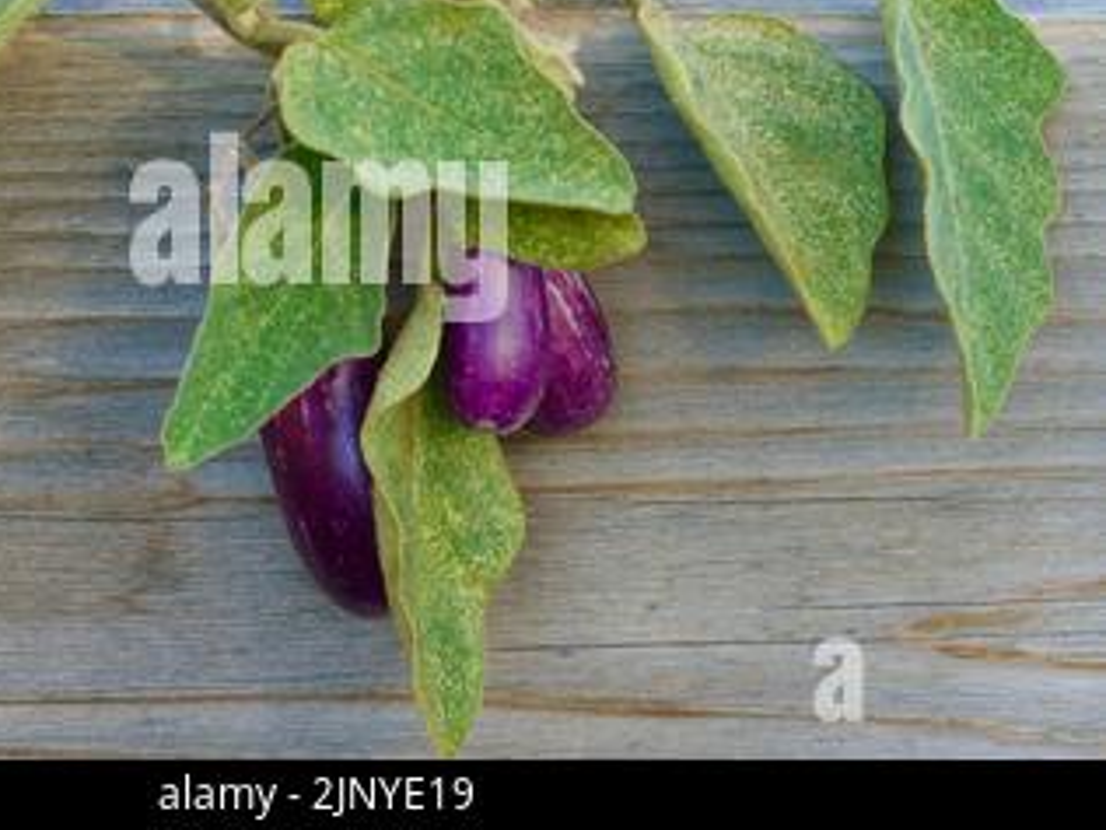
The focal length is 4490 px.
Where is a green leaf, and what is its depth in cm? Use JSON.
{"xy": [978, 162], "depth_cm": 141.8}
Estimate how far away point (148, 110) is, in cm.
147.1
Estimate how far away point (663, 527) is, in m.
1.50
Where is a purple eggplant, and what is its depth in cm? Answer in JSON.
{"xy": [330, 485], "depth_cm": 142.6}
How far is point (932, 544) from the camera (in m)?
1.50
